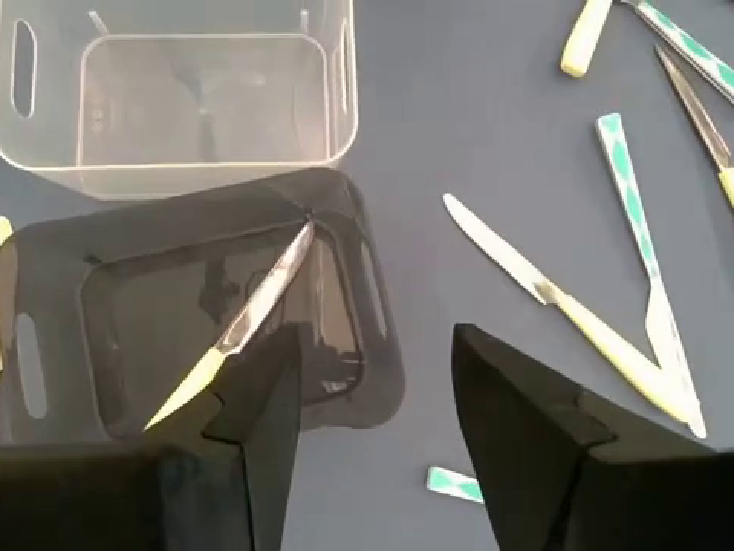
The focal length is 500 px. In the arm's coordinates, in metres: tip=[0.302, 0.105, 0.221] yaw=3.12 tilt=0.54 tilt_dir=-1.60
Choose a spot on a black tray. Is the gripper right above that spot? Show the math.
Black tray: at (68, 306)
Going straight down, the gripper lands at: (337, 364)
Gap right in the picture ~ -0.179 m
Gap up in the picture ~ 0.035 m
Picture right, in the arm's axes = (cos(yaw), sin(yaw)) = (cos(3.12), sin(3.12)) = (-1.000, 0.022)
Picture up, in the arm's axes = (-sin(yaw), cos(yaw)) = (-0.022, -1.000)
Move = gap right * picture right + gap up * picture up = -0.179 * (-1.000, 0.022) + 0.035 * (-0.022, -1.000) = (0.178, -0.039) m
Target = tip + move = (0.302, 0.105) + (0.178, -0.039) = (0.480, 0.066) m
Length of the move = sqrt(0.178**2 + (-0.039)**2) = 0.182 m
Lined up (within 0.02 m)? 0.182 >= 0.02, so no
